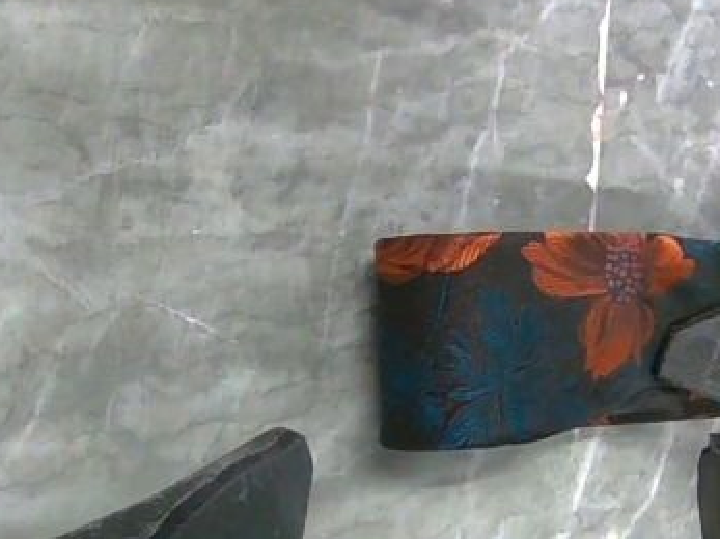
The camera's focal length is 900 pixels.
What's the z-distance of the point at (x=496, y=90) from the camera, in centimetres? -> 21.8 cm
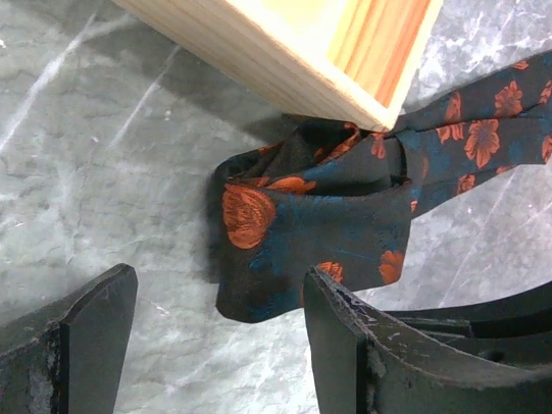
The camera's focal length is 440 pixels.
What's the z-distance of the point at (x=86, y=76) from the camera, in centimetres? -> 14.4 cm
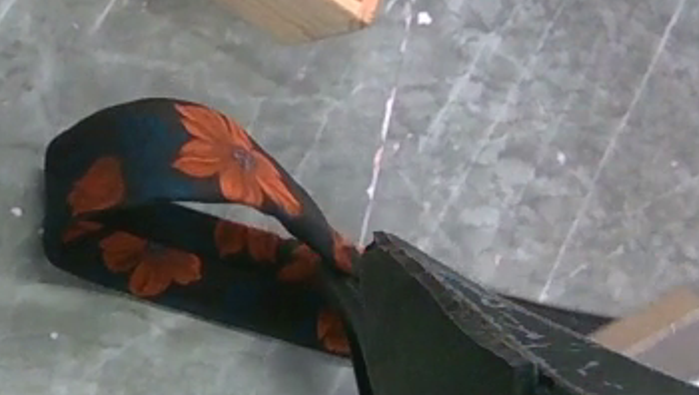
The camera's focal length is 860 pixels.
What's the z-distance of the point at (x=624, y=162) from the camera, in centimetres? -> 49.7 cm
